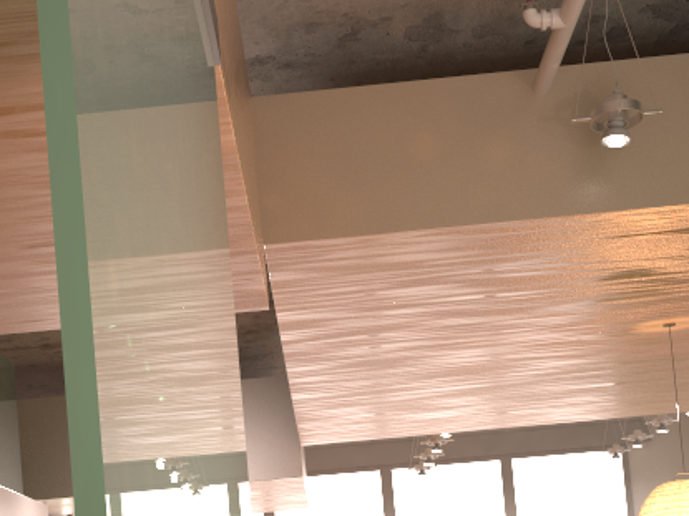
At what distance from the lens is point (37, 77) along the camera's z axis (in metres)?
2.23

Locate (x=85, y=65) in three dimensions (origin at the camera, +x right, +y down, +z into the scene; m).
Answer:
(-0.13, -0.09, 0.73)

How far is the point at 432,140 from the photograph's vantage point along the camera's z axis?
400cm

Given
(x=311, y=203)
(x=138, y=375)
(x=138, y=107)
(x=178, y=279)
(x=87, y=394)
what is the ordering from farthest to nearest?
(x=311, y=203)
(x=178, y=279)
(x=138, y=107)
(x=138, y=375)
(x=87, y=394)

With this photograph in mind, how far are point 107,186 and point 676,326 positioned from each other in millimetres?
5046

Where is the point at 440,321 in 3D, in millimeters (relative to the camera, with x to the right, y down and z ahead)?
(331, 218, 5110)

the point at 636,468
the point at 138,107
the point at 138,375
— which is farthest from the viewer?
the point at 636,468

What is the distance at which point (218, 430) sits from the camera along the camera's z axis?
143cm

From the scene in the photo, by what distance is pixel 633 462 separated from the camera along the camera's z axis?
40.9ft

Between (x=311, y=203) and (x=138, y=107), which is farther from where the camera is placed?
(x=311, y=203)

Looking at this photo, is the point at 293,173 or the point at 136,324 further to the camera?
the point at 293,173

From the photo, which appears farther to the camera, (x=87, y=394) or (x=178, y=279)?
(x=178, y=279)

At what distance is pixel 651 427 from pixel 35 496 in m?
6.27

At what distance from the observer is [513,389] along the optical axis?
6754 mm

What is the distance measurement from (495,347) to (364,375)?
2.03 ft

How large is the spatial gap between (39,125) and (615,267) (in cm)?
255

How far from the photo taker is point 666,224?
4.14 metres

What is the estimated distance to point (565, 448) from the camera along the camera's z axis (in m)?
12.5

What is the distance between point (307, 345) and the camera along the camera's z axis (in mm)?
5317

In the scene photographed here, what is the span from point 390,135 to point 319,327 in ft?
3.87

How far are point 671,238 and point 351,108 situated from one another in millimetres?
1006

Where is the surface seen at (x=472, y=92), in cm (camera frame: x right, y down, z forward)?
(33, -42, 403)

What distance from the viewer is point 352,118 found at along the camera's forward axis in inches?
158
